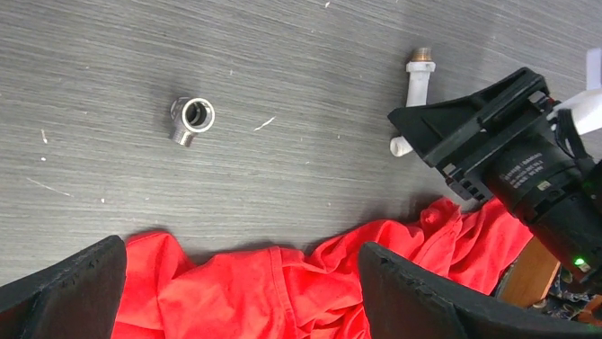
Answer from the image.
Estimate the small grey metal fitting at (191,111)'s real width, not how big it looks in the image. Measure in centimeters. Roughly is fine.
3 centimeters
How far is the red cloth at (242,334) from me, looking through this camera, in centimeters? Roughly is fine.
37 centimeters
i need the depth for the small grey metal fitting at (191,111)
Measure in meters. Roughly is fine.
0.30 meters
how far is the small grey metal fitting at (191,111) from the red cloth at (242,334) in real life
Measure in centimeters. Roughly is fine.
21 centimeters
